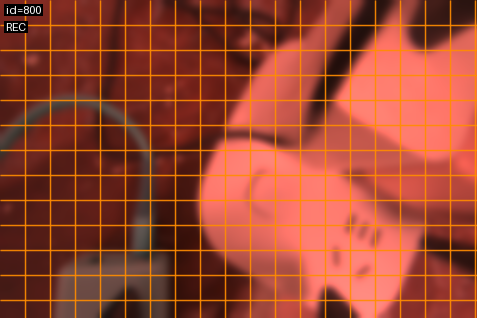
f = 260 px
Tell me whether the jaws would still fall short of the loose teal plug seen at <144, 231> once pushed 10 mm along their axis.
yes
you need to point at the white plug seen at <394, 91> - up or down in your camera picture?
up
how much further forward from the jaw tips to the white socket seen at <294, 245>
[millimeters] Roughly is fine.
18
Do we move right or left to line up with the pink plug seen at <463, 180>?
right
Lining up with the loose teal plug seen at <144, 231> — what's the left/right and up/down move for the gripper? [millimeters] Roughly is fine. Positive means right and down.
(-33, -14)
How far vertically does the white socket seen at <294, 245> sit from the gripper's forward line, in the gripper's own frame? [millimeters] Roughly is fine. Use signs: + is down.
-9
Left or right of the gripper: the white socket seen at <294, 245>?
right
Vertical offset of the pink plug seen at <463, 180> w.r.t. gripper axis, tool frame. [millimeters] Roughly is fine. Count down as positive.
-51
